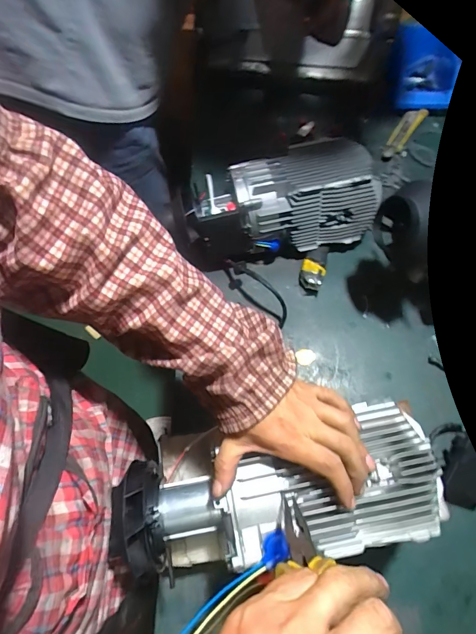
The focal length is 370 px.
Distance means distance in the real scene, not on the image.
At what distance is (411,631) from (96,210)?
54.0 cm

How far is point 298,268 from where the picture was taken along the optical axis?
2.031 feet

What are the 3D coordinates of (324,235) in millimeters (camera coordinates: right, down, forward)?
(139, -132, 593)

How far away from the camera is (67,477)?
0.28 metres

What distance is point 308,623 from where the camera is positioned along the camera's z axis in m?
0.19

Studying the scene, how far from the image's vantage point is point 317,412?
1.100ft

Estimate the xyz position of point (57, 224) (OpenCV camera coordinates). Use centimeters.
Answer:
(-11.9, -6.1, 24.4)

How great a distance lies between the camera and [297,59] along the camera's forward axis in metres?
0.73

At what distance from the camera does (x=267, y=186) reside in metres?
0.53

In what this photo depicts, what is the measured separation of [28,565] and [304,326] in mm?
448

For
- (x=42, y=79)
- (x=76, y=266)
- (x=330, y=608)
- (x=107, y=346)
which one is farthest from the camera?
(x=107, y=346)

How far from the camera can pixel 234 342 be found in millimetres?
308

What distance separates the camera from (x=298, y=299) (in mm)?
602

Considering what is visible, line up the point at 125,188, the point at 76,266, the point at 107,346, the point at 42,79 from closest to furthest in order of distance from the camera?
1. the point at 76,266
2. the point at 125,188
3. the point at 42,79
4. the point at 107,346

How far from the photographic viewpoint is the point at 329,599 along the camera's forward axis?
7.75 inches

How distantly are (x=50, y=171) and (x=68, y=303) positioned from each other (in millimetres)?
92

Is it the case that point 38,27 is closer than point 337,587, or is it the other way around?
point 337,587

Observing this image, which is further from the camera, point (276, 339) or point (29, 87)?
point (29, 87)

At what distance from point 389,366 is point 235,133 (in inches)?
23.51

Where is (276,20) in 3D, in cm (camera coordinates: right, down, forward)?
(7.0, -53.9, 66.9)

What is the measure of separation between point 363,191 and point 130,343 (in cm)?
40.2

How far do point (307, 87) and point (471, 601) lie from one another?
87.4 centimetres

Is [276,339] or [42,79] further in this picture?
[42,79]
